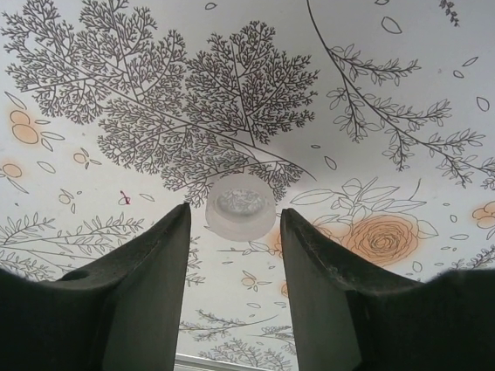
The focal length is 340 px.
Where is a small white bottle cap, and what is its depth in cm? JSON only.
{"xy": [240, 201], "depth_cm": 16.2}
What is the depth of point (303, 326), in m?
0.095
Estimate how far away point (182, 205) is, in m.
0.144
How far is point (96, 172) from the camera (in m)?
0.161
